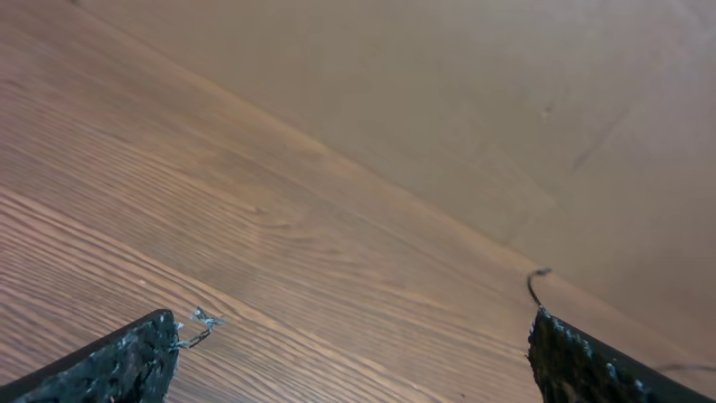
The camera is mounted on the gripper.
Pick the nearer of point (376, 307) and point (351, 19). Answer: Point (376, 307) is in front.
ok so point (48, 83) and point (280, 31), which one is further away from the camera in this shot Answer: Point (280, 31) is farther.
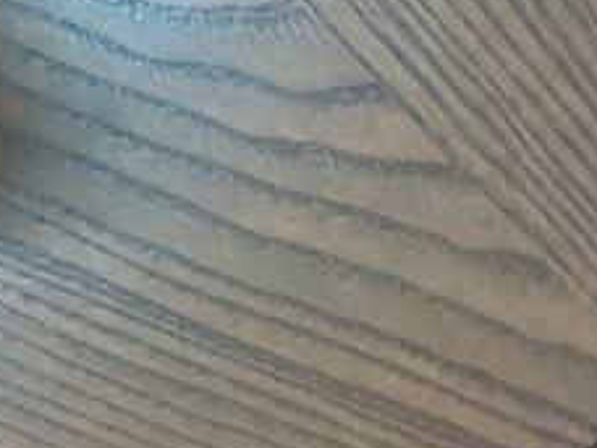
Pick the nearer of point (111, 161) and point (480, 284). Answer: Point (111, 161) is in front.
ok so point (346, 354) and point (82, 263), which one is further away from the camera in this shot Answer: Point (346, 354) is farther.
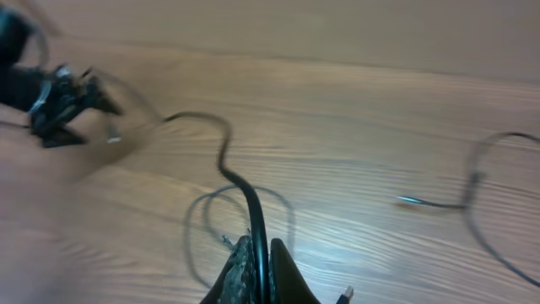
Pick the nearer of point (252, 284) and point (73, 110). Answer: Point (252, 284) is in front.
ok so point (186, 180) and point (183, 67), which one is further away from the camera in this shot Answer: Point (183, 67) is farther.
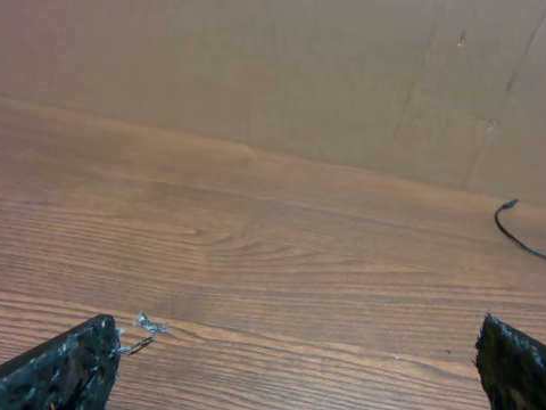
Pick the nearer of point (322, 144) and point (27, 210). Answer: Point (27, 210) is in front.
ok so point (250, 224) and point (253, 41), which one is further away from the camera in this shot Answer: Point (253, 41) is farther.
